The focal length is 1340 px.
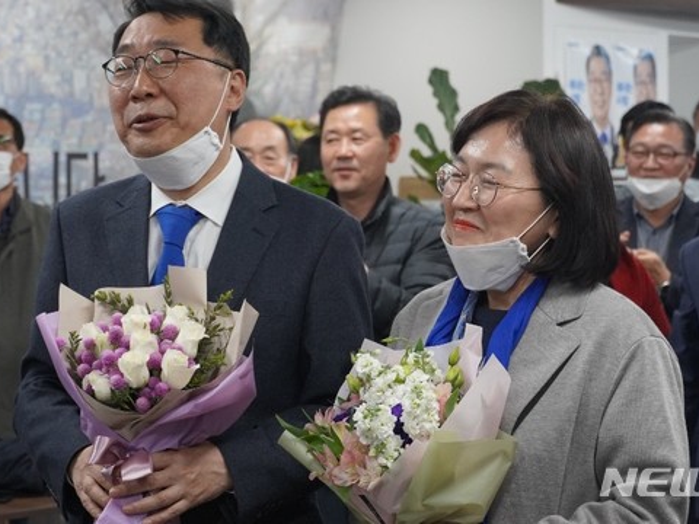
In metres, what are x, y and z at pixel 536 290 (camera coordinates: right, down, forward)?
(0.30, 0.05, 2.15)

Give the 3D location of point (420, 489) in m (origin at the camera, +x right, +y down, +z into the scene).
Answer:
(0.10, 0.32, 1.90)

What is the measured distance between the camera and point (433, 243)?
4054 mm

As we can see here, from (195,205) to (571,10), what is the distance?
572 cm

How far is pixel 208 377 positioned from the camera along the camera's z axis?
78.6 inches

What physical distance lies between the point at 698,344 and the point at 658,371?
2282 mm

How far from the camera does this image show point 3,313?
4.94m

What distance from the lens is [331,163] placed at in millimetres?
4410

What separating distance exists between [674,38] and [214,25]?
6592 millimetres

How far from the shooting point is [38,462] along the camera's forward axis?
2296 millimetres

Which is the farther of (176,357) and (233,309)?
(233,309)

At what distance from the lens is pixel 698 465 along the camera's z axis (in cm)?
406

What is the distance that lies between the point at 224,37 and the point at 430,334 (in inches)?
26.2

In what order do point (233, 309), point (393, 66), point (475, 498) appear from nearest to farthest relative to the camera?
point (475, 498), point (233, 309), point (393, 66)

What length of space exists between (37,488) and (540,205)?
2.49 meters

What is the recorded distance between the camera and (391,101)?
15.1ft

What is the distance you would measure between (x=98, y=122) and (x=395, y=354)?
4065 millimetres

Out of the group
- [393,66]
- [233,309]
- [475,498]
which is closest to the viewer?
[475,498]

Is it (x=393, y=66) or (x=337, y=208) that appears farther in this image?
(x=393, y=66)

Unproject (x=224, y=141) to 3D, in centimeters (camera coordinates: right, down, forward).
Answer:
(-23, -22, 244)

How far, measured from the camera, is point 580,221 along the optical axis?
2.11 metres

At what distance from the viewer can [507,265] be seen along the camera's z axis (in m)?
2.14

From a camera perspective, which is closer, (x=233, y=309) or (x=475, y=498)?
(x=475, y=498)
